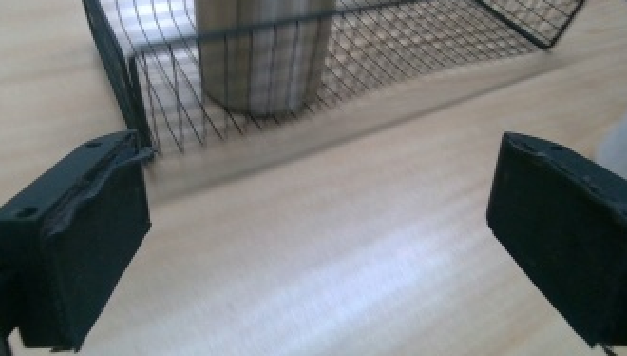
pixel (x=37, y=42) camera distance: 287mm
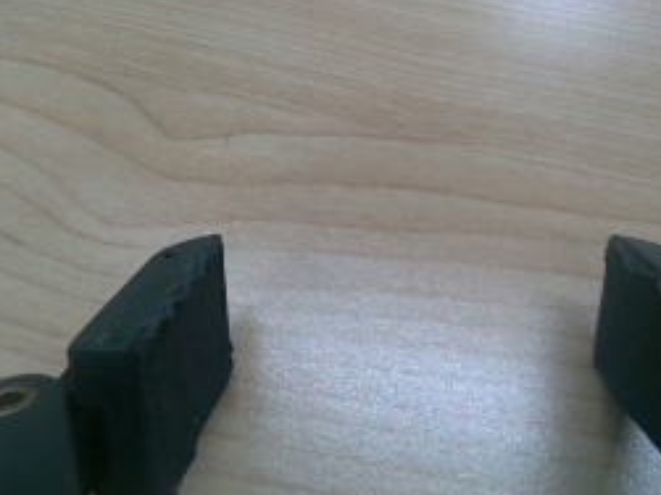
pixel (x=114, y=467) camera distance: 69mm
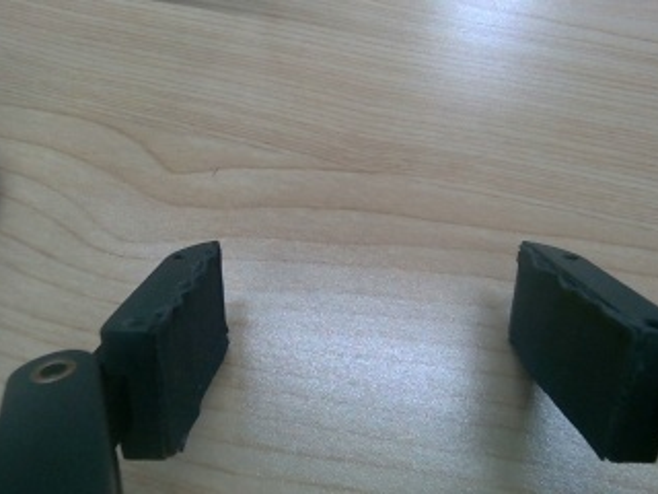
pixel (x=387, y=464) camera distance: 99mm
